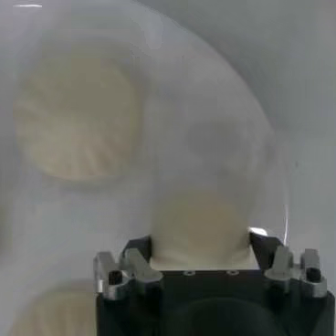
In camera coordinates, the spot at 236,41 has a depth of 23.7 cm.
Measured point to point, the spot at 22,133 and the plate at 197,138 are 11.8 cm apart.
Looking at the spot at 58,237 and the spot at 231,278, what sits nearer the lens is the spot at 231,278.
